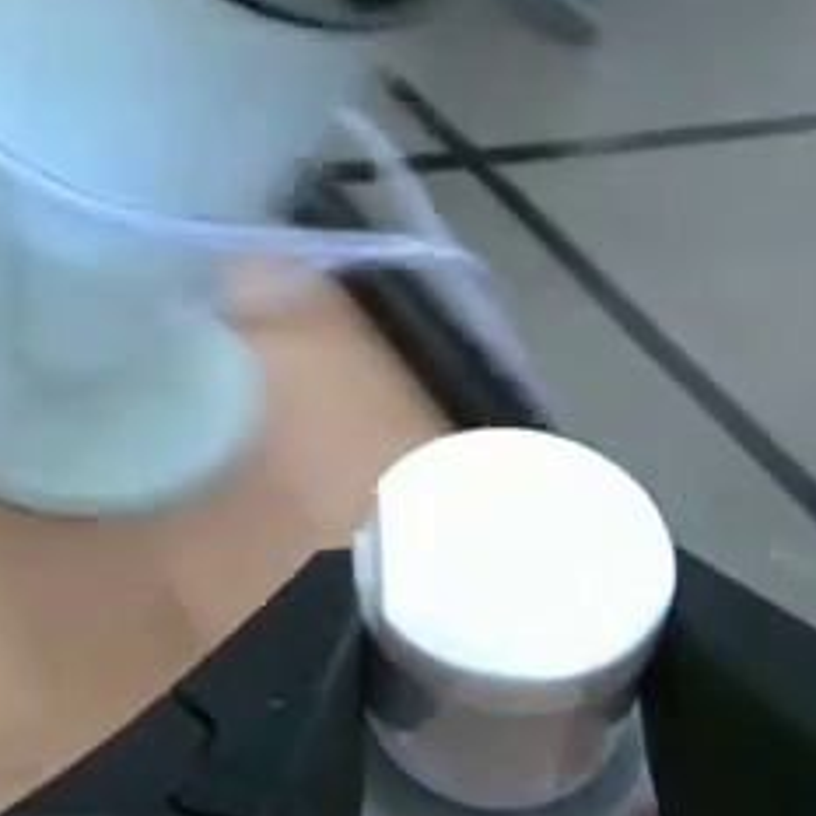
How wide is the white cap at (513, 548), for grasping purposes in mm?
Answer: 26
